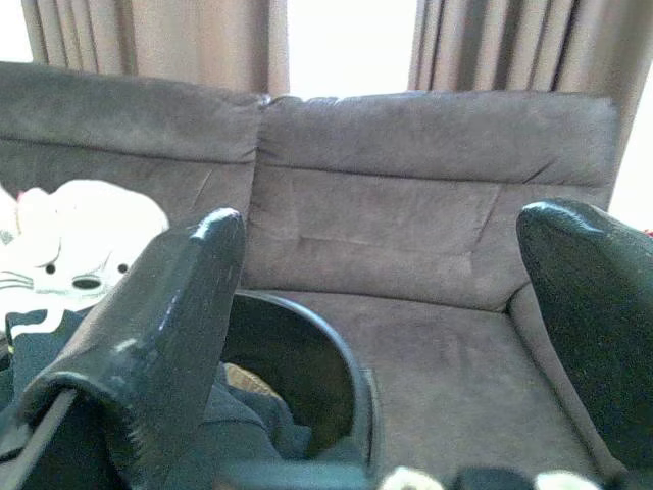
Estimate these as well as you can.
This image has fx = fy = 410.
**Looking at this photo, is the grey sofa seen at (408, 204) or the surface at (275, 38) farther from where the picture was taken? Use a full sentence.**
Of the grey sofa seen at (408, 204) and the surface at (275, 38), the more remote from the camera is the surface at (275, 38).

**If you stretched a string from the surface at (494, 174) straight to the grey sofa seen at (408, 204), how long would it be? Answer in cm. Use a full sentence.**
As the crow flies, the surface at (494, 174) to the grey sofa seen at (408, 204) is 21.1 centimetres.

**What is the direct line distance between the surface at (70, 97) and the surface at (275, 168)? Answer in cm. Use a full sentence.**
The Euclidean distance from the surface at (70, 97) to the surface at (275, 168) measures 57.6 centimetres.

**What's the camera depth reading for the surface at (195, 337)? Answer in cm. Use a full sentence.**
Looking through the camera, the surface at (195, 337) is about 6.6 centimetres away.

